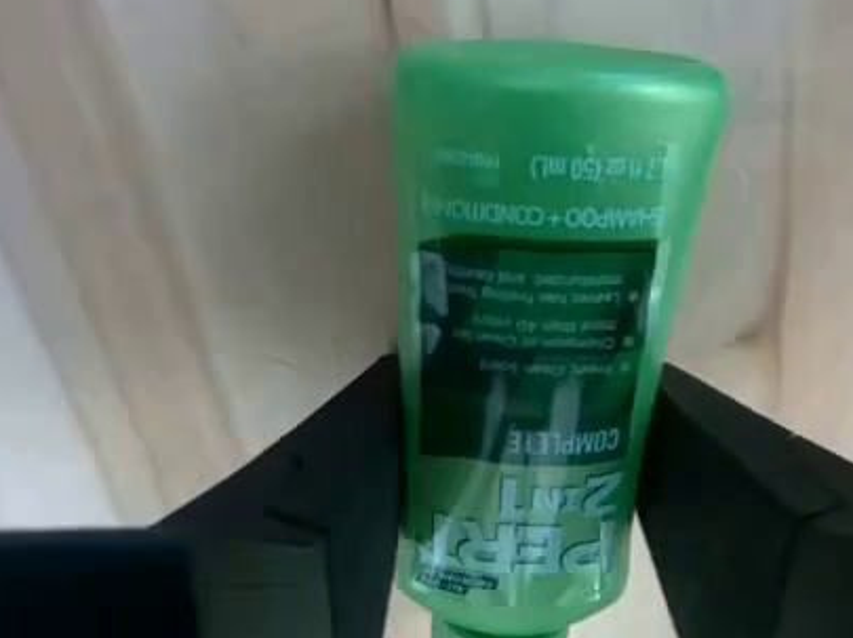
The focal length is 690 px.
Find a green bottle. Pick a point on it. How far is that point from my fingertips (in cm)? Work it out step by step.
Where the fingertips would meet: at (530, 394), depth ≈ 10.9 cm
Green bottle: at (554, 310), depth ≈ 7.0 cm
Forward = object depth - fingertip depth = 7.0 - 10.9 = -3.9 cm
Right of the fingertips ≈ -0.1 cm
Down from the fingertips ≈ -1.5 cm
Total distance = √(forward² + right² + down²) = √((-3.9)² + (-0.1)² + (-1.5)²) = 4.2 cm
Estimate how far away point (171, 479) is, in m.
0.107
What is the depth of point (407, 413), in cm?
8.2
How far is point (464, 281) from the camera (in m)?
0.070
